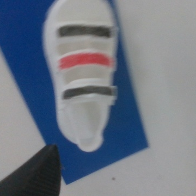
Approach-axis distance from fingertips to the shoe near (84, 68), please.
=> 94 millimetres.
With respect to the gripper, is the shoe near (84, 68) located on the left or on the right?
=> Left.
Q: Based on the wrist camera image, which vertical direction must the end effector shift to point directly at the shoe near (84, 68)?
=> Up.
